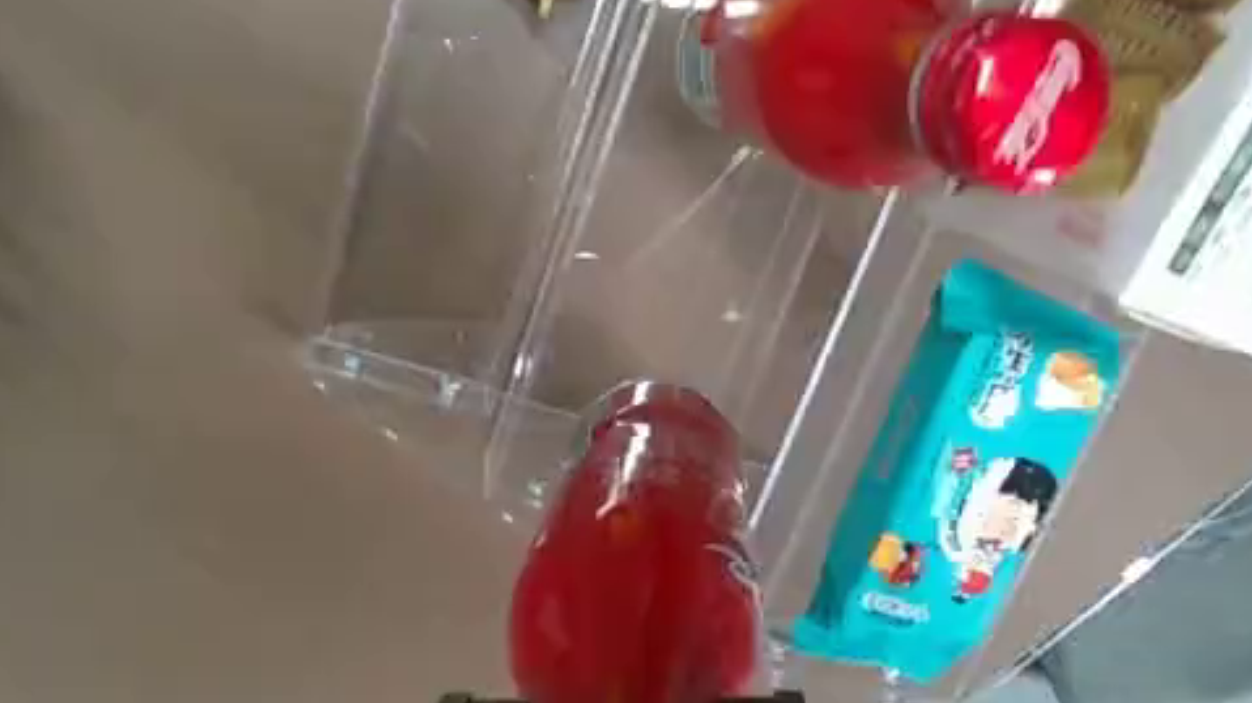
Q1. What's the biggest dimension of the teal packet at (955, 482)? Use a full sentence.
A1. The true length of the teal packet at (955, 482), not its pixel size, is 116 mm.

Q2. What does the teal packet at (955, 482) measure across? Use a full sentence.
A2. In reality, the teal packet at (955, 482) is 52 mm wide.

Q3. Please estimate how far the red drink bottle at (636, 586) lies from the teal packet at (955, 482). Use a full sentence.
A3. The distance from the red drink bottle at (636, 586) to the teal packet at (955, 482) is 141 mm.

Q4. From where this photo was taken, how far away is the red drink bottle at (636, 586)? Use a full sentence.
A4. The z-distance from the camera to the red drink bottle at (636, 586) is 155 mm.

